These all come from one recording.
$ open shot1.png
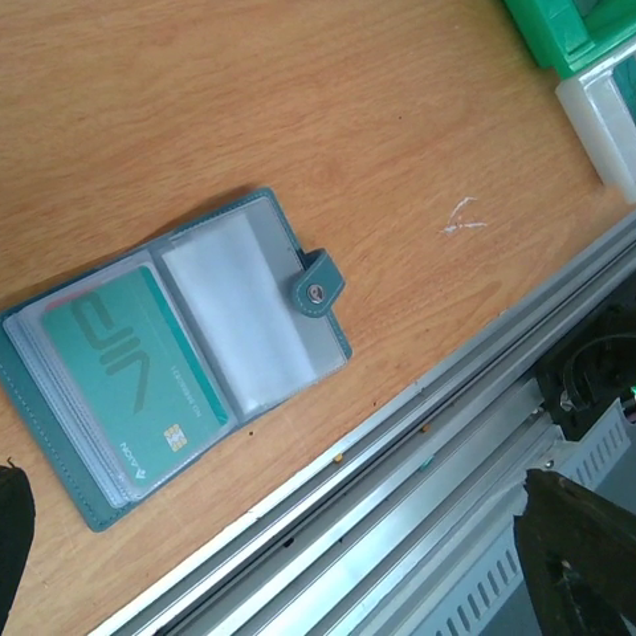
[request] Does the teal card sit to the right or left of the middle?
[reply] Left
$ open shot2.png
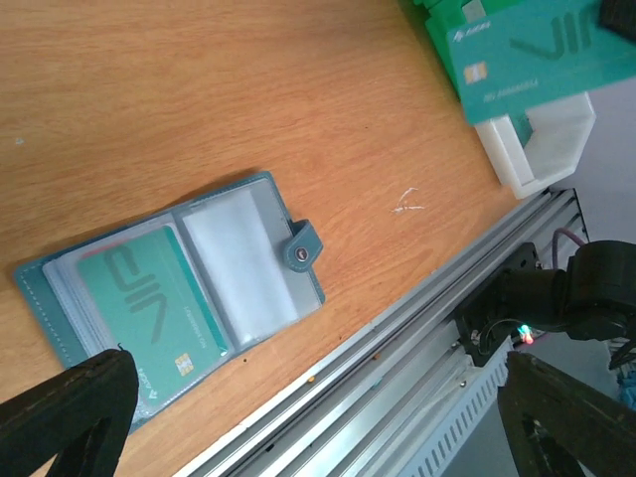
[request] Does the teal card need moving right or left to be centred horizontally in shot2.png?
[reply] Right
